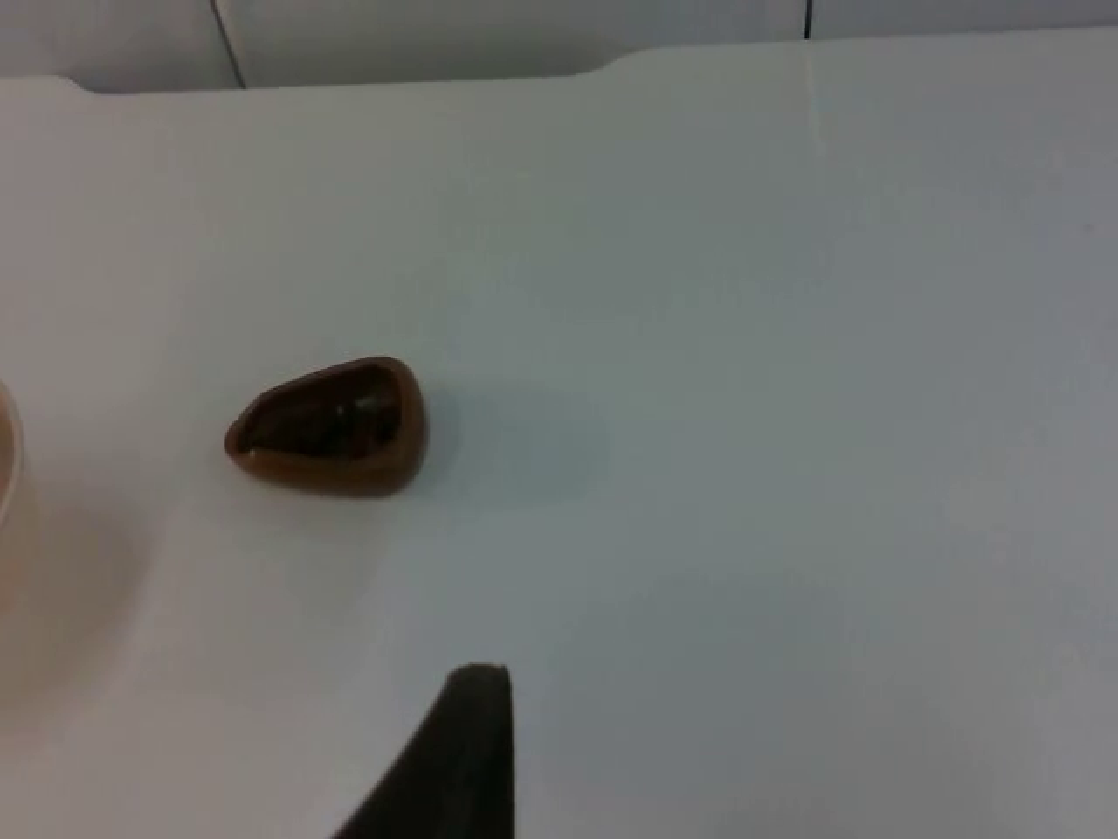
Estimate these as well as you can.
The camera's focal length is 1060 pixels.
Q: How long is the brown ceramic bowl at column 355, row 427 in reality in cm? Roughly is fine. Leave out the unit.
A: 9
